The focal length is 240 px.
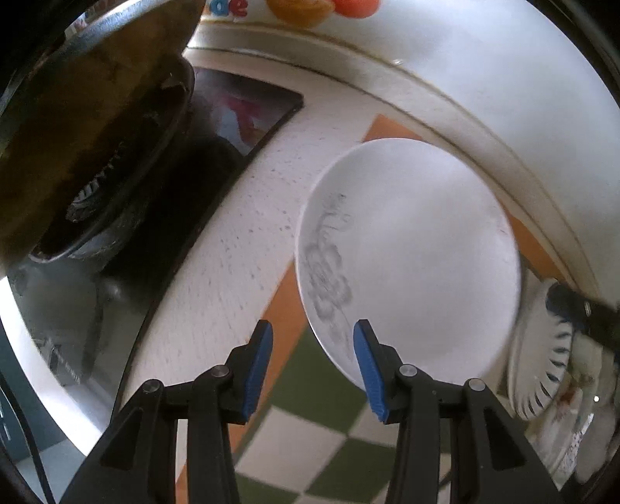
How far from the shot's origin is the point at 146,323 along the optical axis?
6.08 inches

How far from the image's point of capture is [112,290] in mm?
152

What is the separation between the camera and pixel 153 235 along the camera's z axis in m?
0.17

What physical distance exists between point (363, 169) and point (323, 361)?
153 mm

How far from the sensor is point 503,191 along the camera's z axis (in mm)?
226

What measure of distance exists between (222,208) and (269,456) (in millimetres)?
211

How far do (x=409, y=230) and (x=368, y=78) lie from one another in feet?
0.60

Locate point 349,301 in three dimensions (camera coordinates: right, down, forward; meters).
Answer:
(0.028, 0.029, 0.178)

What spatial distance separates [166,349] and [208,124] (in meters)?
0.21

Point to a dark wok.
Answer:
(89, 116)

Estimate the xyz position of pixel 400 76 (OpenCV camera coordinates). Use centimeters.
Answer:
(9.4, -20.2, 18.6)

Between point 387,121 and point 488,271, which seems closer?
point 488,271

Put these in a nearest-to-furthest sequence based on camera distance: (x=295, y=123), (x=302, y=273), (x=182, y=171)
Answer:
(x=302, y=273) → (x=182, y=171) → (x=295, y=123)

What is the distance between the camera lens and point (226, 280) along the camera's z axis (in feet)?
0.56

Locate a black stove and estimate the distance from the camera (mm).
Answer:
[217,155], 184 mm

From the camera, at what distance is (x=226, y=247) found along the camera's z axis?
175 millimetres

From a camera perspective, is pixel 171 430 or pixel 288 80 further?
pixel 288 80

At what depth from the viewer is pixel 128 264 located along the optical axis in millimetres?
157

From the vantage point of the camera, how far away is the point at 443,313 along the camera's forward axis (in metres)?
0.18
